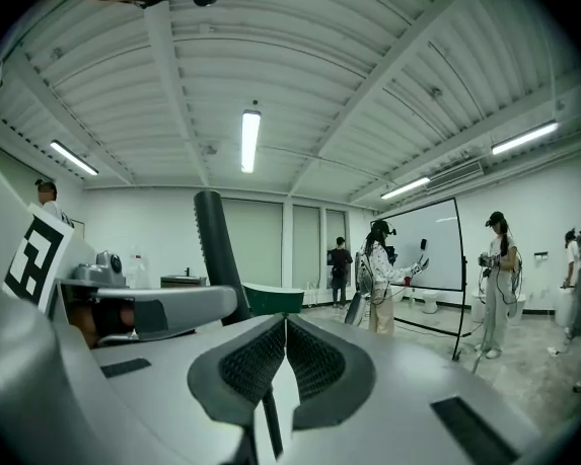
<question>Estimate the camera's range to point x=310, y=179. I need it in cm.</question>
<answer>roughly 354.6 centimeters</answer>
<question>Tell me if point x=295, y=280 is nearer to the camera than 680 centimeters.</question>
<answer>yes</answer>
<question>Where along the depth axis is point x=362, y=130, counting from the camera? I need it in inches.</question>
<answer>roughly 81.9 inches</answer>
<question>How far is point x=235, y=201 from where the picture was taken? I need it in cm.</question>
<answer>roughly 384.2 centimeters</answer>
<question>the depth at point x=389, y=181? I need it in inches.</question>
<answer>roughly 119.7 inches</answer>
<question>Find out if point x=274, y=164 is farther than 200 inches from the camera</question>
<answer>no</answer>
